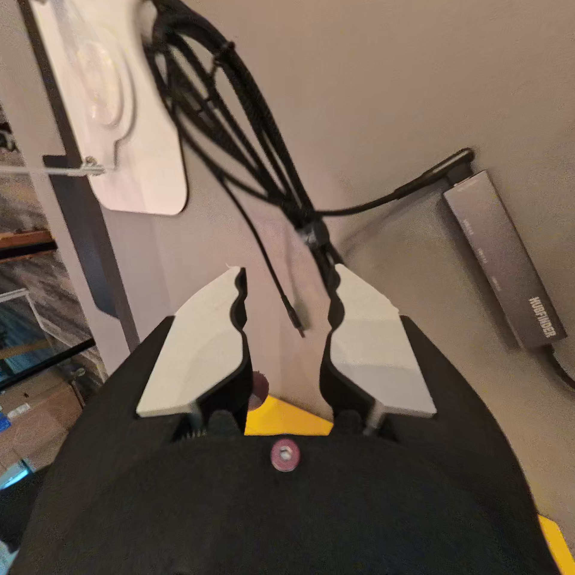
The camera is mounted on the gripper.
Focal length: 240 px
Say the depth of the spot at (517,276). Tell me briefly.
Answer:
Approximately 13.3 centimeters.
Depth estimate for the table at pixel (404,78), please. Tell me briefly.
Answer:
It's roughly 13.2 centimeters from the lens.
distance from camera to the hub at pixel (504,258)? Tell me briefly.
Answer:
13.2 centimeters from the camera.
